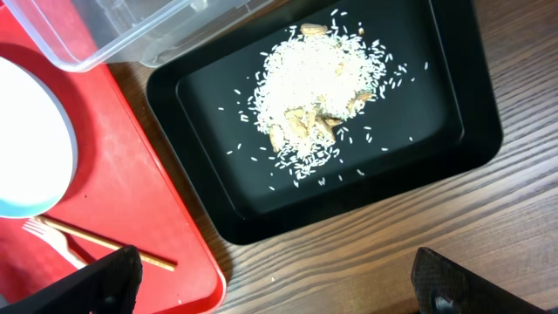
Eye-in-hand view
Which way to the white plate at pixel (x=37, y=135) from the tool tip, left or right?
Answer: Left, I think.
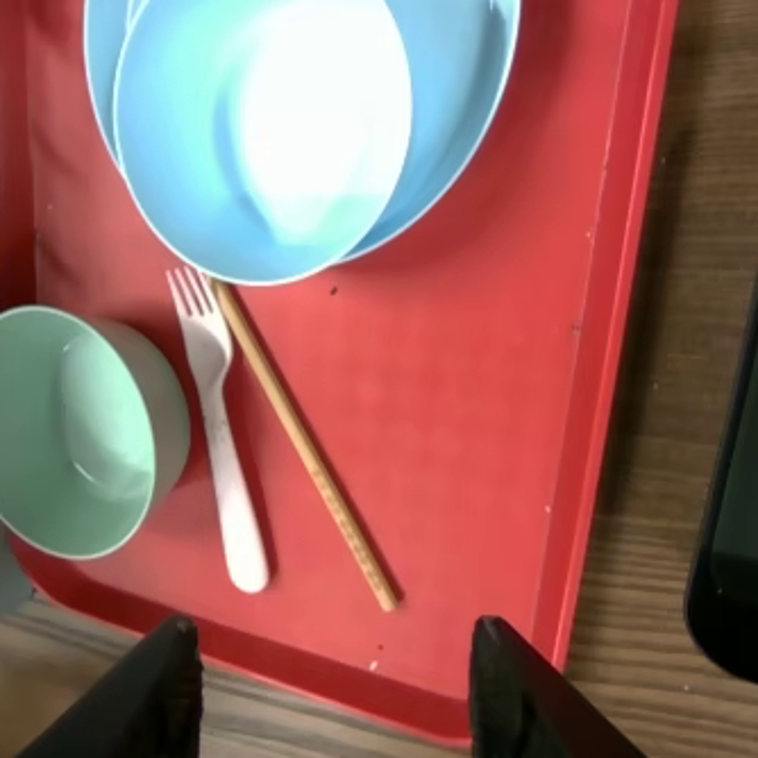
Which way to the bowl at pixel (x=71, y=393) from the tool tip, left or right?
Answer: Left, I think.
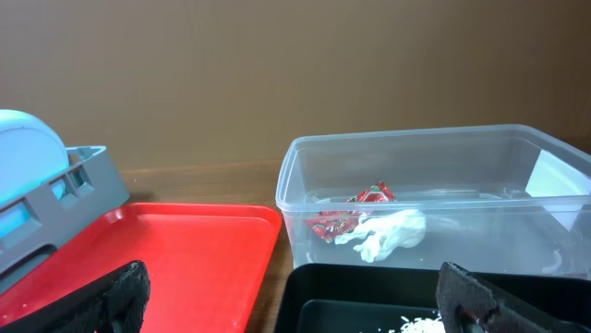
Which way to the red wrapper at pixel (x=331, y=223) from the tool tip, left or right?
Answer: Right, I think.
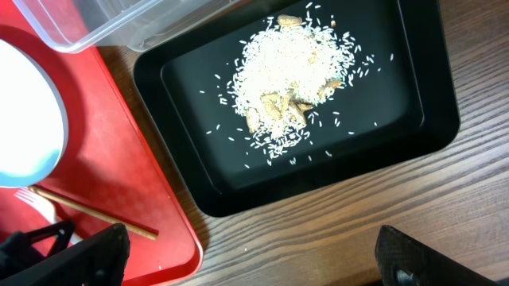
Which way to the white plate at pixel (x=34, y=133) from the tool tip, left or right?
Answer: Left, I think.
